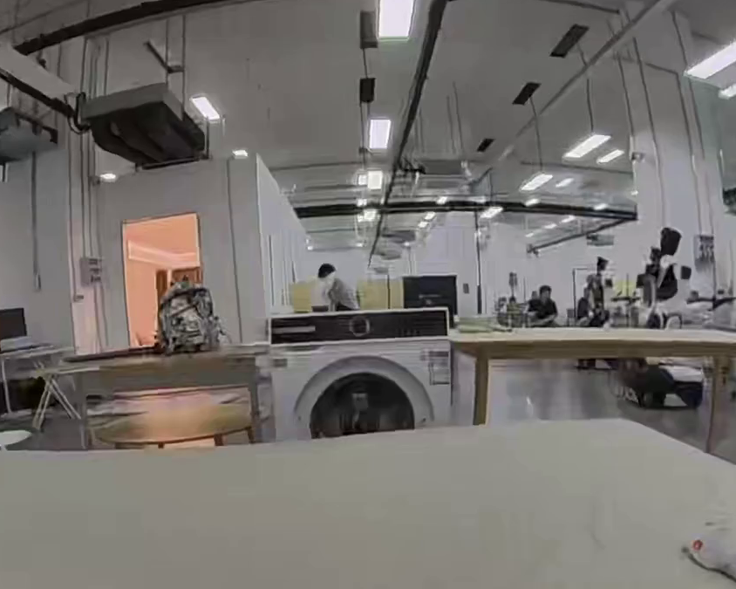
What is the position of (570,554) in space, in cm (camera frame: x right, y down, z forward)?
(24.4, 28.2, 48.8)

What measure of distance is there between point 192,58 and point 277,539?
7.93m

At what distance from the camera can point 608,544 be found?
0.50 meters

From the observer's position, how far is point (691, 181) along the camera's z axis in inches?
230.49

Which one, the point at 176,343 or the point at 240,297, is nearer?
the point at 176,343

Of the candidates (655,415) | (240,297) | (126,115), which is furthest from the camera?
(240,297)

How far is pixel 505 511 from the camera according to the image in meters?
0.63

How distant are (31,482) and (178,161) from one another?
6.53 m

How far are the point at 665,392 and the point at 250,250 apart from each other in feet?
16.89

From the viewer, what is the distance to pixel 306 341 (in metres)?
1.58

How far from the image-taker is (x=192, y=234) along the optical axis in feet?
21.98

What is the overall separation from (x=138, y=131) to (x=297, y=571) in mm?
6048

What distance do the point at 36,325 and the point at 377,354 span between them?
19.068 ft

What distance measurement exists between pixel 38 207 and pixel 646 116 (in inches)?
320.57

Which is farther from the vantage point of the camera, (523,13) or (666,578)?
(523,13)

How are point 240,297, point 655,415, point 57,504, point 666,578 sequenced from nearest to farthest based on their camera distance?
point 666,578
point 57,504
point 655,415
point 240,297

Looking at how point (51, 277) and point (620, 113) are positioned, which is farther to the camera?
point (620, 113)

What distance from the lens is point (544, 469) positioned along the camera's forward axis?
0.80 metres

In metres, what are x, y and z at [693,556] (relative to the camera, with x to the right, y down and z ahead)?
(0.386, 0.265, 0.437)

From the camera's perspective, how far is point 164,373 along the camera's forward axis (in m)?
1.67

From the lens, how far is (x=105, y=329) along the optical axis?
6215 millimetres

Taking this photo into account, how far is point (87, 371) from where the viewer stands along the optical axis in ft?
5.45

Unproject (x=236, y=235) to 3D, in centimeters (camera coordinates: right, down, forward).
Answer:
(-172.9, -84.1, 656.2)
